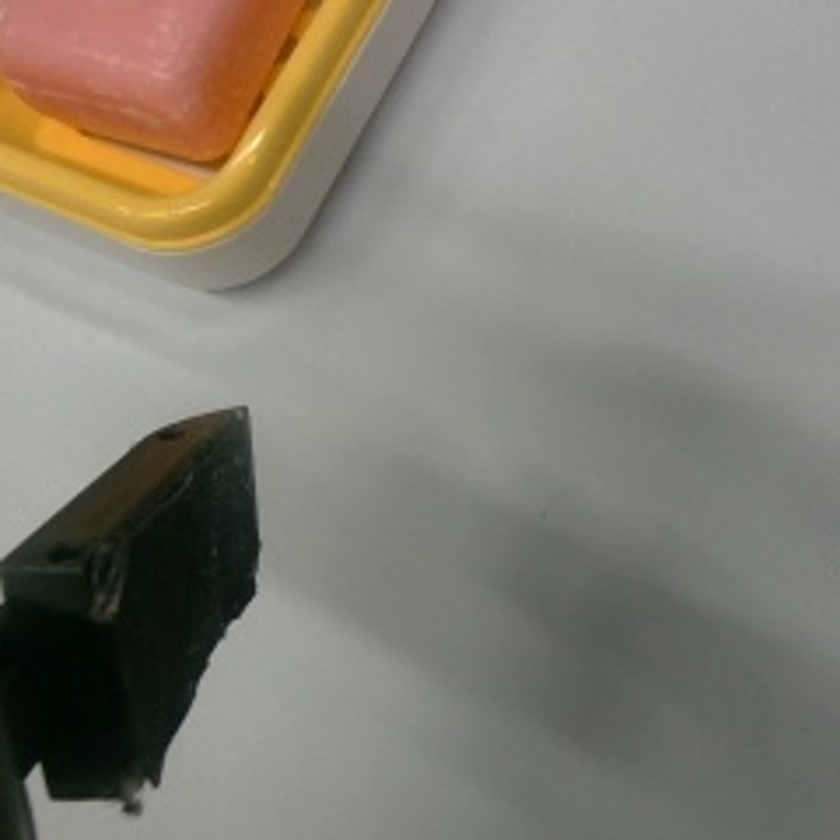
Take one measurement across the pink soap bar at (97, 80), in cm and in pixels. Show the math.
Physical size ≈ 5.7 cm
Endpoints: (5, 80), (267, 80)
Apparent size = 267 − 5 = 262 px
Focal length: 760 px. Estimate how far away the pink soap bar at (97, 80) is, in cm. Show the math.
Depth = focal length × physical size ÷ apparent size = 760 × 5.7 ÷ 262 = 16.5 cm
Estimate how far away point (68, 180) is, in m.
0.151
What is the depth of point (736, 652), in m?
0.151
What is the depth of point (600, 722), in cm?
15.0
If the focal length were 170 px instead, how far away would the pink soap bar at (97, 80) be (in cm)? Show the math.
Depth = focal length × physical size ÷ apparent size = 170 × 5.7 ÷ 262 = 3.7 cm
